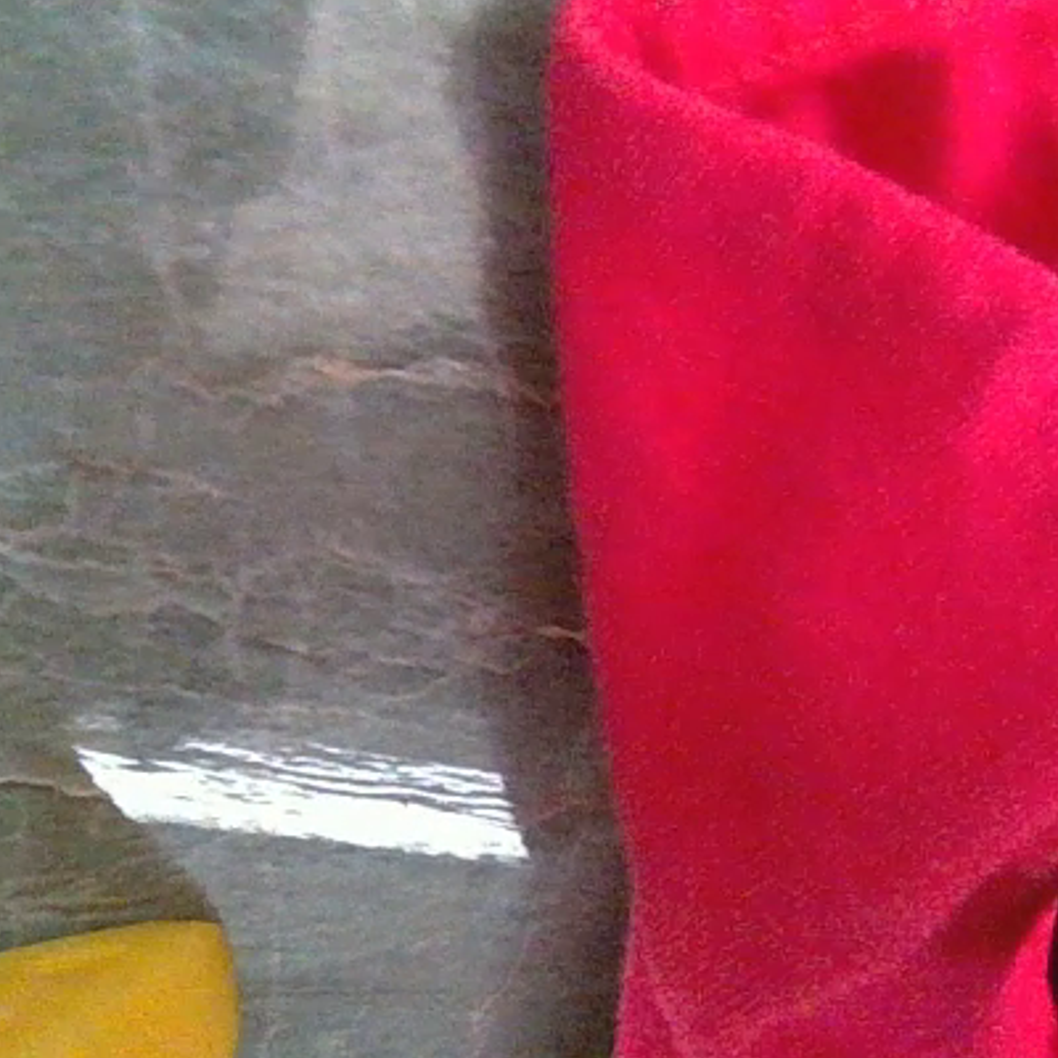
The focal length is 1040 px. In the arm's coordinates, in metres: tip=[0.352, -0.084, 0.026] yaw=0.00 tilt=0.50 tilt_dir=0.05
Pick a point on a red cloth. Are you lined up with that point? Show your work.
Red cloth: pixel (837, 316)
Spot straight below the gripper: (622, 909)
Error right in the image ≈ 0.024 m
Error up in the image ≈ 0.051 m
Image right, in the arm's axes = (cos(yaw), sin(yaw)) = (cos(0.00), sin(0.00)) = (1.000, 0.000)
Image up, in the arm's axes = (-sin(yaw), cos(yaw)) = (0.000, 1.000)
Move = error right × image right + error up × image up = 0.024 × (1.000, 0.000) + 0.051 × (0.000, 1.000) = (0.024, 0.051) m
Goal = tip + move = (0.352, -0.084) + (0.024, 0.051) = (0.376, -0.033) m
Distance to move = √(0.024² + 0.051²) = 0.056 m
Lined up (within 0.02 m)? 0.056 ≥ 0.02, so no
